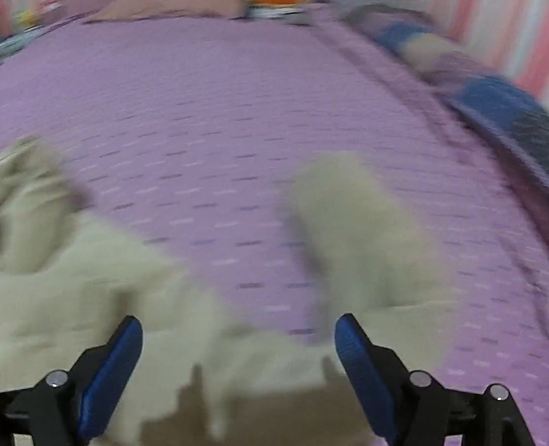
Input: Pixel (7,91) or pixel (473,363): which one is nearer the camera?
Output: Pixel (473,363)
Input: Which is closer to the camera if you compare pixel (221,340) and pixel (284,250)?
Output: Pixel (221,340)
Input: How far are pixel (319,340) and pixel (7,91) from each other? Measure in millimeters.
Output: 887 mm
